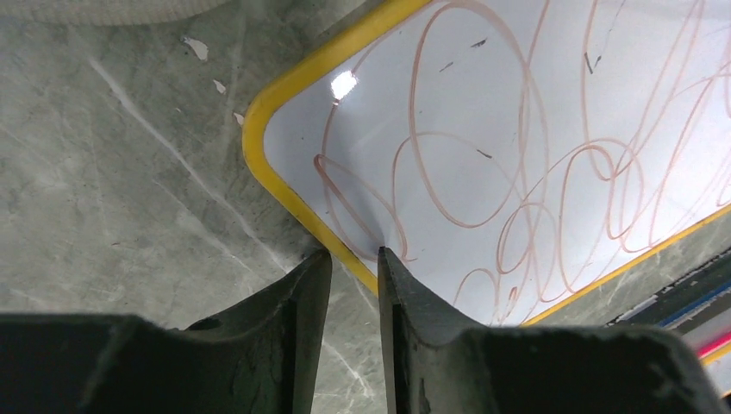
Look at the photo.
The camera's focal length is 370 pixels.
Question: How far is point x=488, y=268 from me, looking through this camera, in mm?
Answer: 183mm

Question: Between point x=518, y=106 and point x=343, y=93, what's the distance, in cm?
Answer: 6.3cm

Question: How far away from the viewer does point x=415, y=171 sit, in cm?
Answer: 13.3cm

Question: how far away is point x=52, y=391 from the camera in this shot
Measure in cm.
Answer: 3.0cm

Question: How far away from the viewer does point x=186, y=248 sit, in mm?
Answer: 129mm

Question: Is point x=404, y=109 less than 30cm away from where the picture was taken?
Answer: yes

